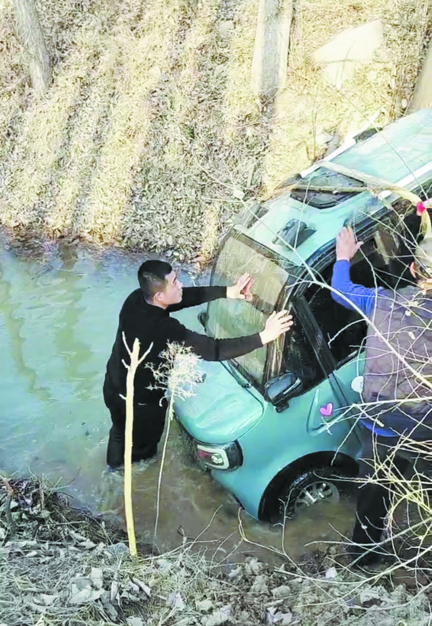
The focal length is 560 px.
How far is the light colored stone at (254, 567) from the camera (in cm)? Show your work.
Opposite edges: (244, 566), (262, 566)
Actual size ~ 13.2 cm
Size in the image = 262 - 244 = 18 px
Depth = focal length * actual size / size in the image = 560 * 13.2 / 18 = 410.7 cm
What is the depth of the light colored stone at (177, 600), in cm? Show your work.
Opposite edges: (178, 592), (178, 610)
Actual size ~ 10.7 cm
Size in the image = 610 - 592 = 18 px
Depth = focal length * actual size / size in the image = 560 * 10.7 / 18 = 332.9 cm
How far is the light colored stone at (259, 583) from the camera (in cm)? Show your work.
Opposite edges: (260, 574), (260, 594)
Actual size ~ 12.5 cm
Size in the image = 594 - 574 = 20 px
Depth = focal length * actual size / size in the image = 560 * 12.5 / 20 = 350.0 cm
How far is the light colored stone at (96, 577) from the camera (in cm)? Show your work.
Opposite edges: (96, 567), (96, 589)
Actual size ~ 12.7 cm
Size in the image = 589 - 567 = 22 px
Depth = focal length * actual size / size in the image = 560 * 12.7 / 22 = 323.3 cm
